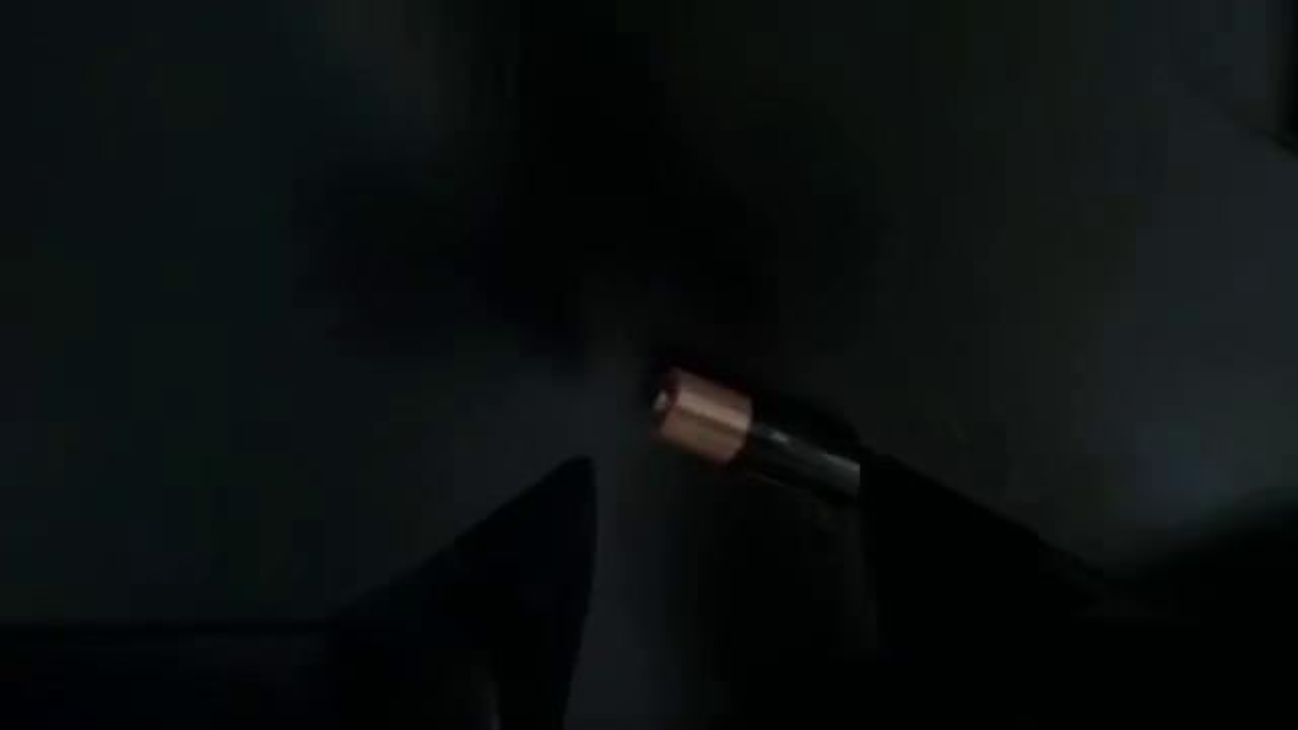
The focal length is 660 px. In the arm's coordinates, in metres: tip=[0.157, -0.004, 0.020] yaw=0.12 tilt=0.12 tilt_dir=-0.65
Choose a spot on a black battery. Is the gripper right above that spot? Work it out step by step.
Black battery: at (753, 432)
Where the gripper would land: (700, 419)
Gap right in the picture ≈ 0.011 m
Gap up in the picture ≈ -0.004 m
Picture right, in the arm's axes = (cos(yaw), sin(yaw)) = (cos(0.12), sin(0.12)) = (0.993, 0.120)
Picture up, in the arm's axes = (-sin(yaw), cos(yaw)) = (-0.120, 0.993)
Move = gap right × picture right + gap up × picture up = 0.011 × (0.993, 0.120) + (-0.004) × (-0.120, 0.993) = (0.011, -0.003) m
Goal = tip + move = (0.157, -0.004) + (0.011, -0.003) = (0.168, -0.007) m
Length of the move = √(0.011² + (-0.003)²) = 0.011 m
Lined up (within 0.02 m)? 0.011 < 0.02, so yes
